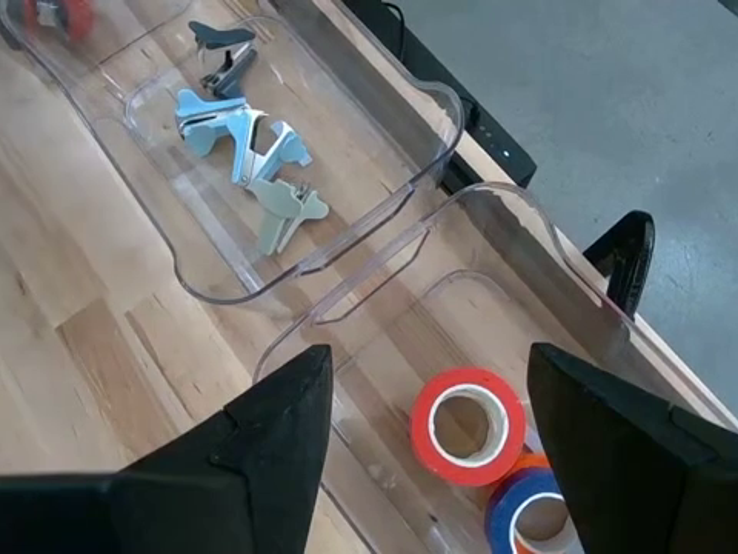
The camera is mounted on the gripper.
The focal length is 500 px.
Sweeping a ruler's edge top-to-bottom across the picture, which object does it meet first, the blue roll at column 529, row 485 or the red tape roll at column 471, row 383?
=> the red tape roll
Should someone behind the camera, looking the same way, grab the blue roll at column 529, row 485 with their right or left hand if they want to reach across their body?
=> left
